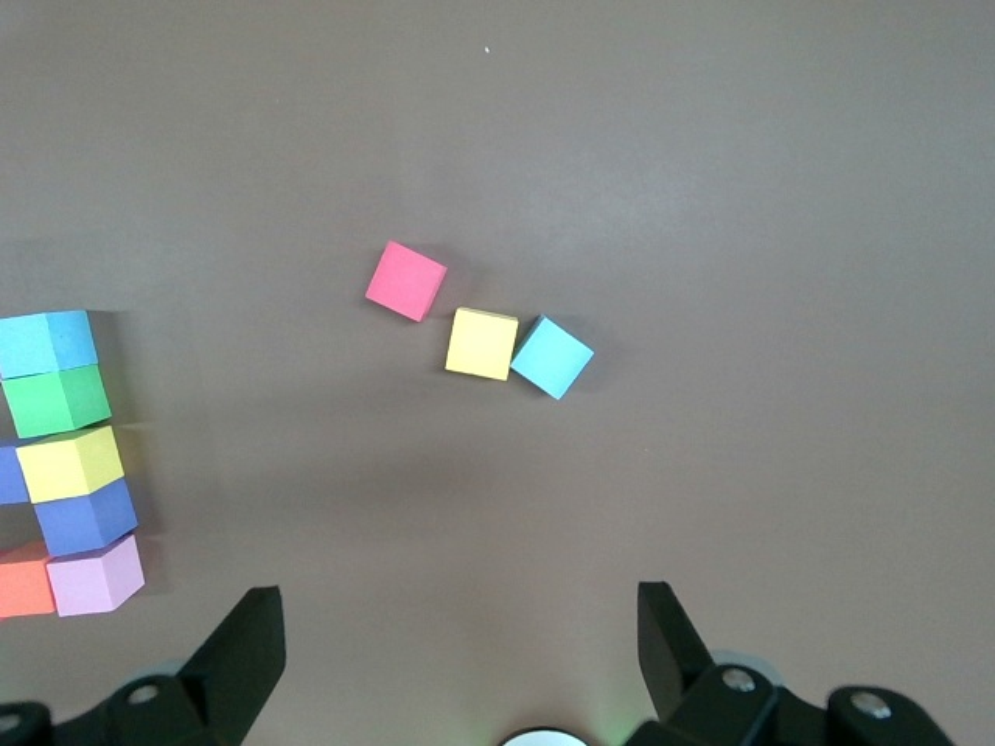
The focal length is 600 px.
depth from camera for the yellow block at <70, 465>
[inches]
24.2 in
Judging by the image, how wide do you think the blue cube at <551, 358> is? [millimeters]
65 mm
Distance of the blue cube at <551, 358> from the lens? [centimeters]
59.4 cm
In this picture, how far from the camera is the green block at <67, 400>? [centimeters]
60.7 cm
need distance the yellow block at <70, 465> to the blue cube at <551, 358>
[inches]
19.9 in
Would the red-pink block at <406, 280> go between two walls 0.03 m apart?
no
